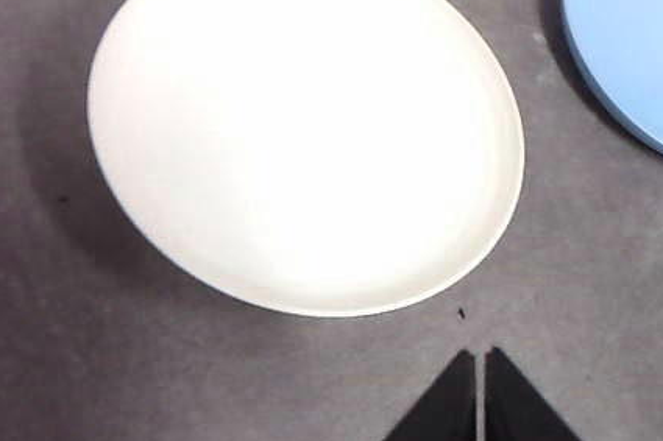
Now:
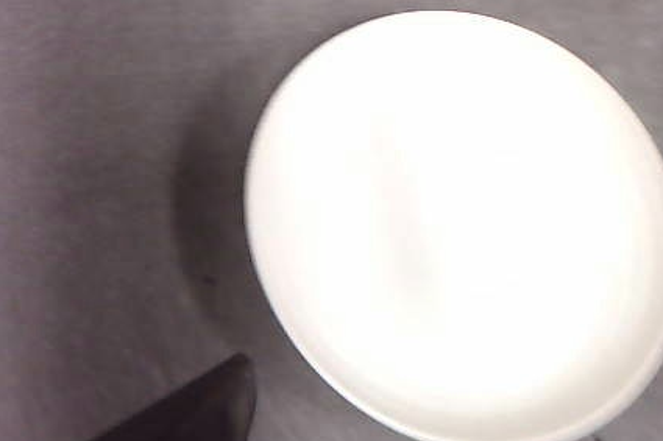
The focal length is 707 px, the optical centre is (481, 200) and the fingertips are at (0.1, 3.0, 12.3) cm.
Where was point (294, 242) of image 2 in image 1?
[145, 155]
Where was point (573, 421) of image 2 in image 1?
[428, 287]
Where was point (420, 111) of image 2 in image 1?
[269, 32]
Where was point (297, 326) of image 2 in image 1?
[150, 225]
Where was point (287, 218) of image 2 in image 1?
[136, 133]
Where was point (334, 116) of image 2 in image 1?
[179, 38]
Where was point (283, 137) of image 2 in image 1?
[126, 53]
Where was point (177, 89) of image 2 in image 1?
[17, 28]
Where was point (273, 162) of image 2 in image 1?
[118, 76]
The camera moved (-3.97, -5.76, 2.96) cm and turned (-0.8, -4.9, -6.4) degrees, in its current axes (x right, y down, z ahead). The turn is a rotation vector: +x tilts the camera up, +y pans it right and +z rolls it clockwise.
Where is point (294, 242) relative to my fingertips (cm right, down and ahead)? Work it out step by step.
Match in image 1: (145, 155)
Lens distortion: small
With the camera's turn undone = (145, 155) rotated by (0.8, 4.9, 6.4) degrees = (223, 114)
Disparity in y = 114 - 242 = -128 px
Pixels from centre = 114 - 200 = -86 px
Depth = (focal length × move down - pixels from centre × move ahead) / disparity = (707 × (-5.76) - (-86) × 2.96) / (-128) = (-4072.32 - (-254.56)) / (-128) = -3817.76 / (-128) = 29.8 cm
Right of the camera = (x - centre x) × depth / focal length = (294 - 481) × 29.8 / 707 = -7.9 cm
Down from the camera = (y - centre y) × depth / focal length = (242 - 200) × 29.8 / 707 = 1.8 cm
Offset = (right, down, depth) - fingertips = (-7.9, 1.8, 29.8) - (0.1, 3.0, 12.3) = (-8.0, -1.2, 17.5) cm
Between the fingers? no
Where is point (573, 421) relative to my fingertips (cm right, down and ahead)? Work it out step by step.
Match in image 1: (428, 287)
Lens distortion: small
With the camera's turn undone = (428, 287) rotated by (0.8, 4.9, 6.4) degrees = (480, 274)
Disparity in y = 274 - 421 = -147 px
Pixels from centre = 274 - 200 = 74 px
Depth = (focal length × move down - pixels from centre × move ahead) / disparity = (707 × (-5.76) - 74 × 2.96) / (-147) = (-4072.32 - 219.04) / (-147) = -4291.36 / (-147) = 29.2 cm
Right of the camera = (x - centre x) × depth / focal length = (573 - 481) × 29.2 / 707 = 3.8 cm
Down from the camera = (y - centre y) × depth / focal length = (421 - 200) × 29.2 / 707 = 9.1 cm
Offset = (right, down, depth) - fingertips = (3.8, 9.1, 29.2) - (0.1, 3.0, 12.3) = (3.7, 6.1, 16.9) cm
Between the fingers? no
